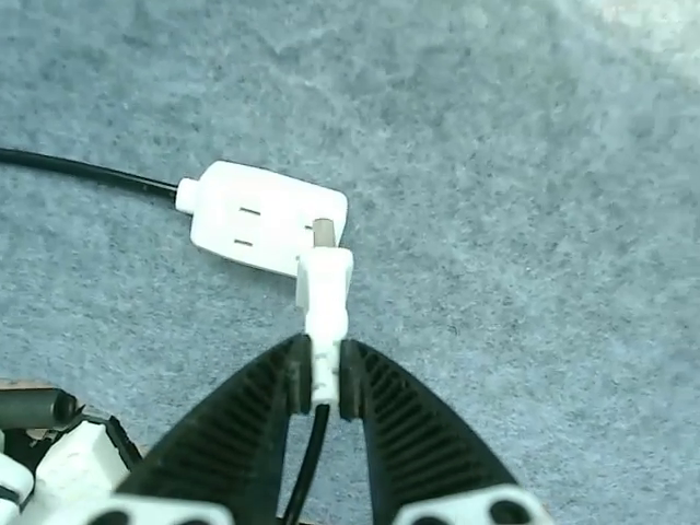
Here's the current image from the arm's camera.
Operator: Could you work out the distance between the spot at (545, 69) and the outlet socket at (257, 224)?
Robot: 103 millimeters
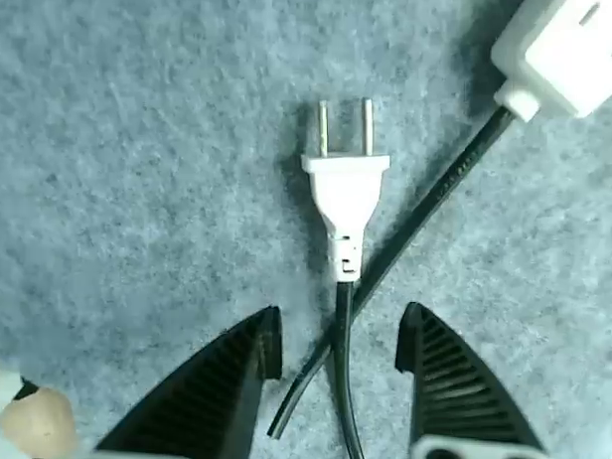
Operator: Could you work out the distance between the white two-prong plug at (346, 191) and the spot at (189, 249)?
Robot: 52 millimeters
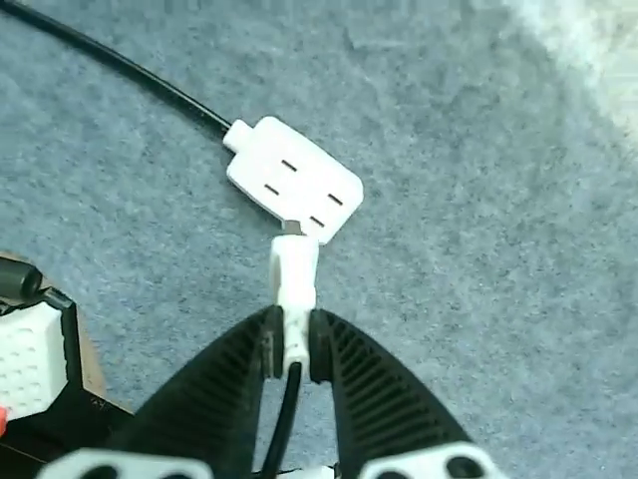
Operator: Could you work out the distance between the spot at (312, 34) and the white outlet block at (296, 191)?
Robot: 57 millimeters
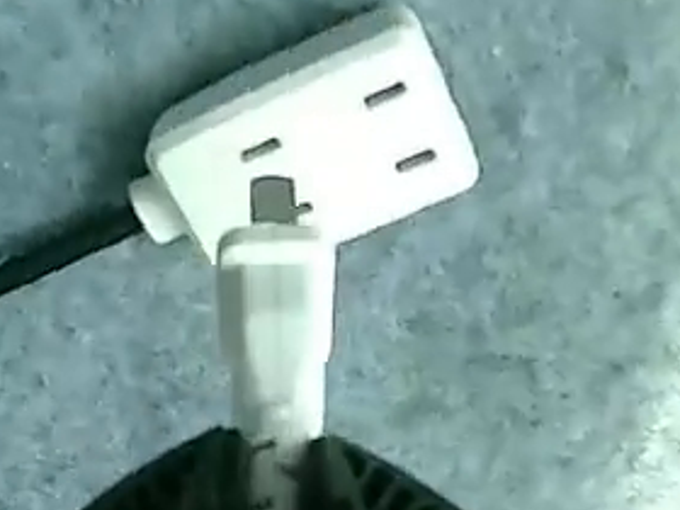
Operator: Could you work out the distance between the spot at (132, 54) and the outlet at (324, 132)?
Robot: 37 millimeters
